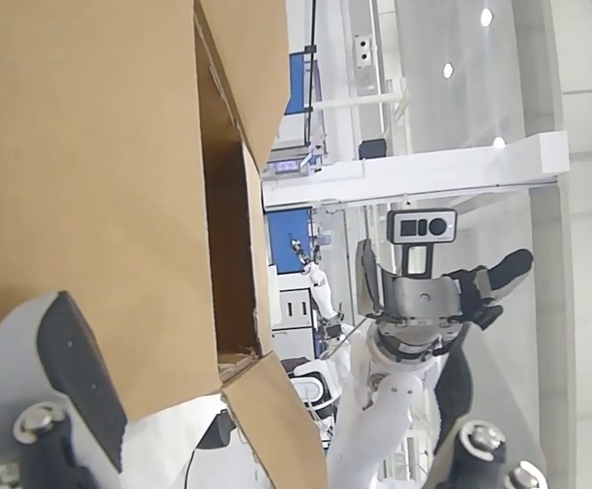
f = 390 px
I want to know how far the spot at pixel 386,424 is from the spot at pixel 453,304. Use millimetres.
about 210 mm
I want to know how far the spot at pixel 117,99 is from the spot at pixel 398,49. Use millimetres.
about 6596 mm
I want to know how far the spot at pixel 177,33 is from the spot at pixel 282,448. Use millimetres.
about 264 mm
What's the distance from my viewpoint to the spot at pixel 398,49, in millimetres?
about 6004 mm
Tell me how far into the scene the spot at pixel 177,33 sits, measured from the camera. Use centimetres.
about 22.3 cm
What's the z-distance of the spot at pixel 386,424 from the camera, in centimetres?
about 46.4 cm
